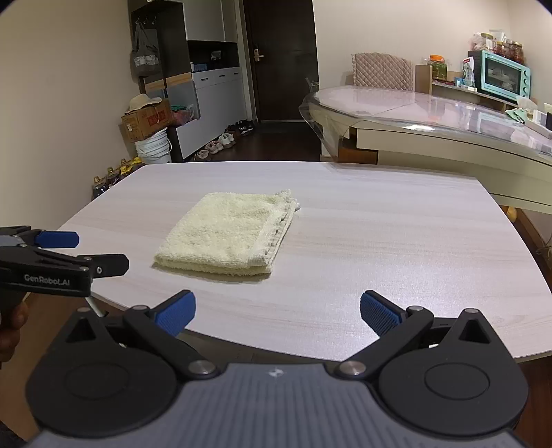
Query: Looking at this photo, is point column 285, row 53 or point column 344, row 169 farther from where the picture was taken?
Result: point column 285, row 53
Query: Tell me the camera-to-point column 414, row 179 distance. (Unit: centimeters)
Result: 39.5 centimeters
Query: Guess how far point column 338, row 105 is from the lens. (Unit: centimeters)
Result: 51.5 centimeters
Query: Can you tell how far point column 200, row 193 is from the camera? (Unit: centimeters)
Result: 42.0 centimeters
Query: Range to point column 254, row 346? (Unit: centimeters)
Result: 19.1 centimeters
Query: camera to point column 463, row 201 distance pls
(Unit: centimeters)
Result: 32.7 centimeters
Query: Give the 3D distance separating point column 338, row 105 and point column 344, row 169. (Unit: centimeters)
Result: 18.8 centimeters
